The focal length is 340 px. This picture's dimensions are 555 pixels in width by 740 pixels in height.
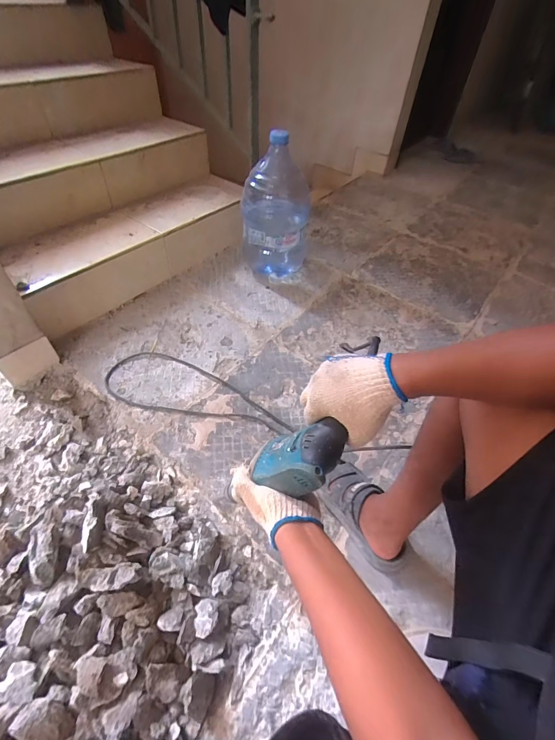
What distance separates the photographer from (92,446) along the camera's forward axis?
2.902 feet

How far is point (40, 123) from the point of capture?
126.0cm

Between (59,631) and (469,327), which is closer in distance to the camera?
(59,631)

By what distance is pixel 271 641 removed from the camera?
62.5 centimetres

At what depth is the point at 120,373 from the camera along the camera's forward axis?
1.009 m

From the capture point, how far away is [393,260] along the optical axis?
5.090 feet

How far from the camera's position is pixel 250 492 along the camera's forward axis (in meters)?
0.476

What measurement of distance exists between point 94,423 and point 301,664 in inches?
28.84

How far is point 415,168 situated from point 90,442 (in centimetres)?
258.1

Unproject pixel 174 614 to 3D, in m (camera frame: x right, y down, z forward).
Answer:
(-0.188, 0.448, 0.629)

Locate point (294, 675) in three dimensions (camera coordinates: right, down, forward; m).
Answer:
(0.029, 0.533, 0.597)

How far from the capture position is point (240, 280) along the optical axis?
133.6 centimetres

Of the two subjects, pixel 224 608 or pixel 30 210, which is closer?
pixel 224 608

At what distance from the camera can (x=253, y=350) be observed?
43.68 inches

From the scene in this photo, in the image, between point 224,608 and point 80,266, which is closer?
point 224,608

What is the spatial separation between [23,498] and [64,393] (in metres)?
0.283

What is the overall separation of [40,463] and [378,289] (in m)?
1.258

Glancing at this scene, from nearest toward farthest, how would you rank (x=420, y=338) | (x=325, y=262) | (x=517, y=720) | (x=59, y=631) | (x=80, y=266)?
(x=517, y=720) → (x=59, y=631) → (x=80, y=266) → (x=420, y=338) → (x=325, y=262)

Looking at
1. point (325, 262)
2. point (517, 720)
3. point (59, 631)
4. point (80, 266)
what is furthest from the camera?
point (325, 262)

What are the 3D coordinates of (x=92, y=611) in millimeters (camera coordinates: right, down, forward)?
(-339, 443, 629)

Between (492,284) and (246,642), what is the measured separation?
5.167 ft

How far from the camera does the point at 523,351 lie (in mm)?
365

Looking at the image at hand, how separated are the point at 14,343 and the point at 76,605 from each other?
0.620m
